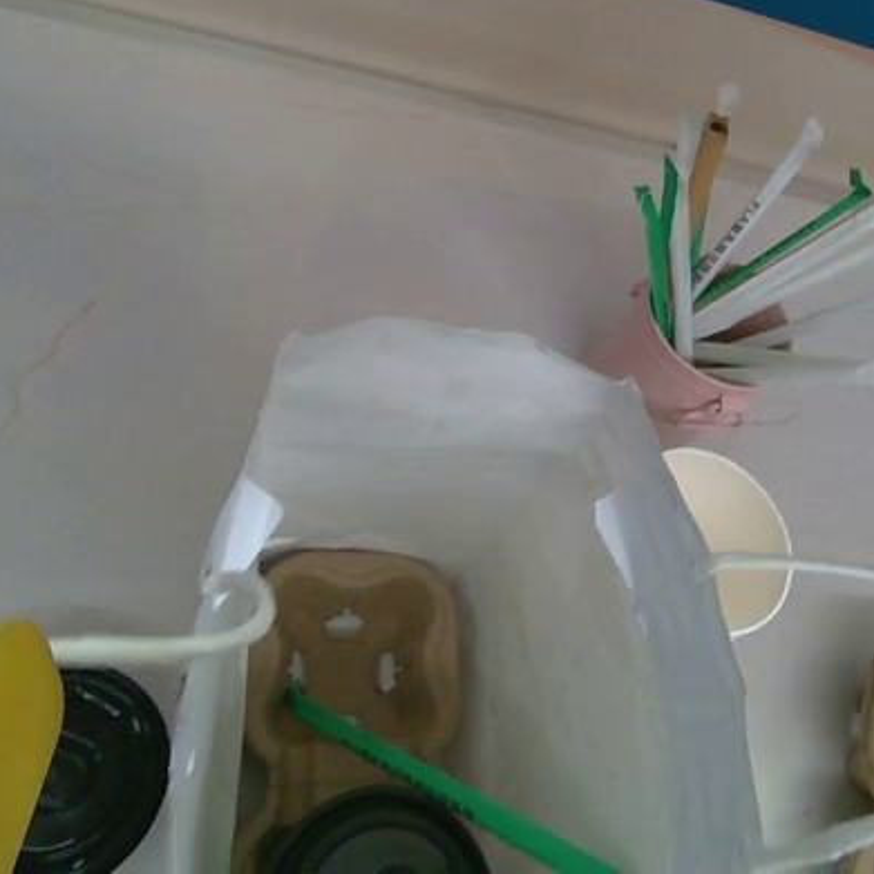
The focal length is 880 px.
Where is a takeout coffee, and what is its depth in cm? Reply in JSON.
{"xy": [369, 834], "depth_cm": 31.5}
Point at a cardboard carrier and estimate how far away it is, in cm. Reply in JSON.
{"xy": [352, 640], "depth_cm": 46.4}
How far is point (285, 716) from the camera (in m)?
0.42
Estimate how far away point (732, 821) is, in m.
0.23
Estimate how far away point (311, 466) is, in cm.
32.7
